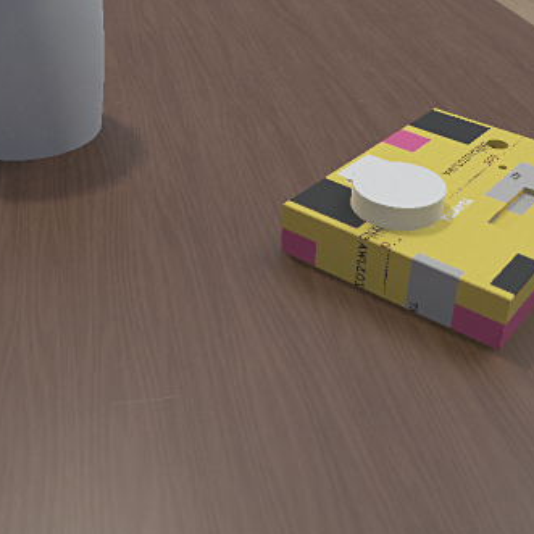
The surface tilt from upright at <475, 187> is 90°.
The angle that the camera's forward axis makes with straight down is 54°.
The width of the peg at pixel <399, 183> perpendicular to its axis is 4.2 centimetres.
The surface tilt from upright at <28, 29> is 3°.
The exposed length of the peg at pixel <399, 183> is 1.1 centimetres.
